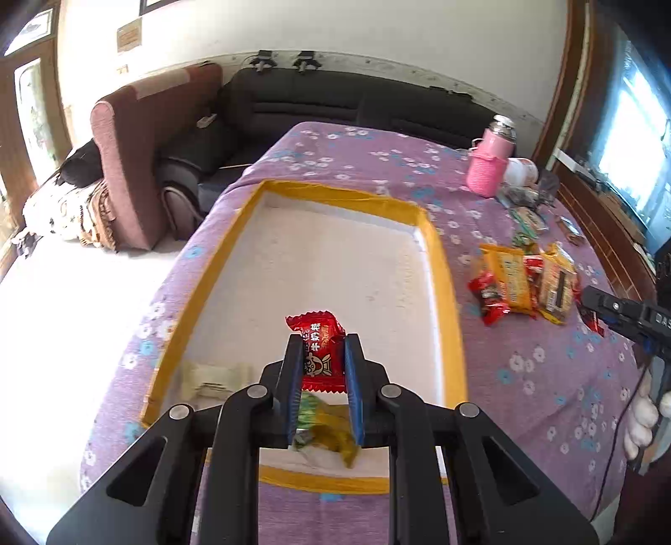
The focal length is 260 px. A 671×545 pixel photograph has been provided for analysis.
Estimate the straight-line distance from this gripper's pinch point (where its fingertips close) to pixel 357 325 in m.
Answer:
0.118

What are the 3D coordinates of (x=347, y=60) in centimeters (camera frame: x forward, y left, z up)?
(120.6, -15.3, 134.3)

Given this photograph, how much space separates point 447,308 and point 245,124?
151.6 cm

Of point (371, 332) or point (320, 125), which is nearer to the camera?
point (371, 332)

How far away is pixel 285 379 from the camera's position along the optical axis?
0.285ft

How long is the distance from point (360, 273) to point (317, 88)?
138.8 centimetres

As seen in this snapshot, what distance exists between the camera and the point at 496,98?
45.54 inches

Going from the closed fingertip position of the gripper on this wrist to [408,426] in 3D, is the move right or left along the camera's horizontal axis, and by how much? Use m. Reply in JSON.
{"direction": "right", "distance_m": 0.025}

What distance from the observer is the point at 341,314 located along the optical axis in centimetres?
24.8

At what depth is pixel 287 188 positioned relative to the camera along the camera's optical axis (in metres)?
0.331

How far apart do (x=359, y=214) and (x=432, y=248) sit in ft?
0.367

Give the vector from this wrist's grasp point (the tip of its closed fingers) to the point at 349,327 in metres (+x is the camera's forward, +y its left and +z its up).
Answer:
(0.110, -0.025, -0.014)

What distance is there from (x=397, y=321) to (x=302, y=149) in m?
0.416

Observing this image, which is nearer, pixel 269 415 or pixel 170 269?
pixel 269 415

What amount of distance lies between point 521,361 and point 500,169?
395 mm

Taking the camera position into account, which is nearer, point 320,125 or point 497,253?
point 497,253

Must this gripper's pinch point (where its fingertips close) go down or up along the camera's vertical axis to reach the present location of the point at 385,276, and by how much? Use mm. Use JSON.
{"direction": "up", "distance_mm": 34}

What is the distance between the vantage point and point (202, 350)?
0.649 feet

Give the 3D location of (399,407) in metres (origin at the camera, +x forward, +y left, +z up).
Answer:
(0.072, -0.024, -0.042)

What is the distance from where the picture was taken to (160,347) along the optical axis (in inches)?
7.69

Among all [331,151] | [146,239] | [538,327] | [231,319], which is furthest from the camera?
[146,239]

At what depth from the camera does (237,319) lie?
0.228 m

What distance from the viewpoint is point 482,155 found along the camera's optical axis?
1.358 ft

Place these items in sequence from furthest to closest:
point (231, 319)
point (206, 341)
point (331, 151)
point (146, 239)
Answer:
point (146, 239), point (331, 151), point (231, 319), point (206, 341)

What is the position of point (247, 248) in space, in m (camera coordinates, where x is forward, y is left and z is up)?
(0.282, 0.085, 0.030)

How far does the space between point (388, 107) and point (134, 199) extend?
1.441 meters

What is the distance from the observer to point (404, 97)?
1.186 m
